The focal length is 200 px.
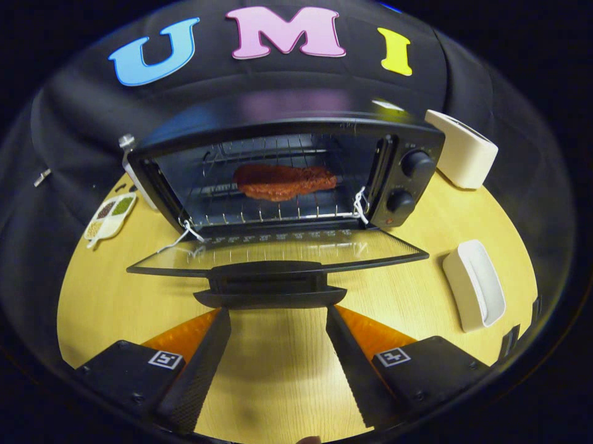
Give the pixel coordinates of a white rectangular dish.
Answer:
[474, 291]

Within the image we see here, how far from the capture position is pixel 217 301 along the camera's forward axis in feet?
0.43

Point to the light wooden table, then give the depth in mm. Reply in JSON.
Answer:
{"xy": [122, 290], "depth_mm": 230}

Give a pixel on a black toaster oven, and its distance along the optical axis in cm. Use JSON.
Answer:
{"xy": [419, 139], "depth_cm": 17.6}

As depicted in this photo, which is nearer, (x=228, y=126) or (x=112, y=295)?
(x=228, y=126)

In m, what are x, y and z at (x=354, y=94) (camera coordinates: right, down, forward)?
(0.100, -0.237, 0.256)

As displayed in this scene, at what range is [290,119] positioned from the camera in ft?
0.52

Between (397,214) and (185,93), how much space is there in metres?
0.69

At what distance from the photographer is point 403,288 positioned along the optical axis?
23.5 cm

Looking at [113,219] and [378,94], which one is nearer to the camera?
[113,219]

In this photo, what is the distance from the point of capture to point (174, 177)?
0.733 ft

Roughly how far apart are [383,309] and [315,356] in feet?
0.35

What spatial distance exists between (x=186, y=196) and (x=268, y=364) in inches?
10.83

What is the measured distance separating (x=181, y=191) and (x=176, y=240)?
114mm

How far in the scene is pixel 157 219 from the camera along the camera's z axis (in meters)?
0.34

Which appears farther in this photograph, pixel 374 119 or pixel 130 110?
pixel 130 110

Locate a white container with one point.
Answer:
[461, 148]

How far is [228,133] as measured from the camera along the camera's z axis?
160 millimetres

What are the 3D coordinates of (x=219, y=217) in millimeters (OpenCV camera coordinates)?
(-118, -8, 297)

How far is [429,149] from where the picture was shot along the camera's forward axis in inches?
7.26

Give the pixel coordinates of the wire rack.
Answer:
(259, 213)

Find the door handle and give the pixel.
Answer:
(268, 287)

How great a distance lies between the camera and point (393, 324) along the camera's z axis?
0.20 metres
